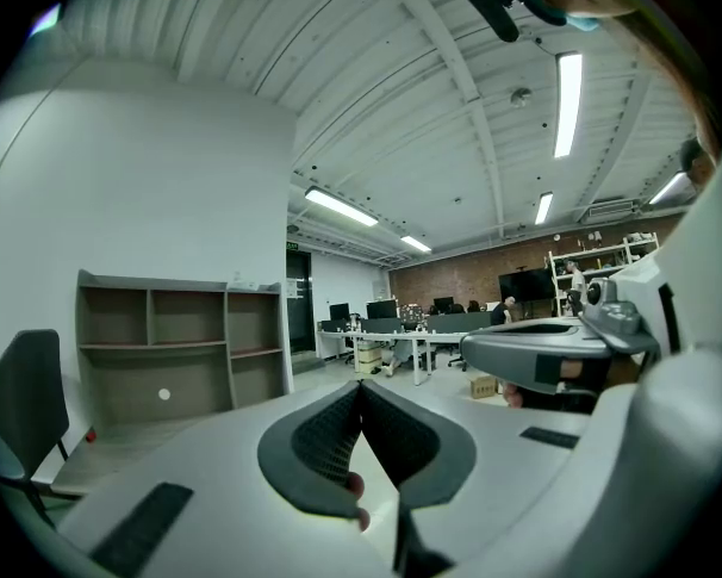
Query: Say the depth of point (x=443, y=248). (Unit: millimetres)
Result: 4728 millimetres
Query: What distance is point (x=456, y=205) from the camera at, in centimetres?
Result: 286 centimetres
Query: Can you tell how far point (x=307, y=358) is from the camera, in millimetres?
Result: 3667 millimetres
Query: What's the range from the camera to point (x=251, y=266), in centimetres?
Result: 84 centimetres
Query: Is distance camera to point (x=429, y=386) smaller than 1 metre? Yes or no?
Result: No
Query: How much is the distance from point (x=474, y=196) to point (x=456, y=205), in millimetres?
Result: 365 millimetres
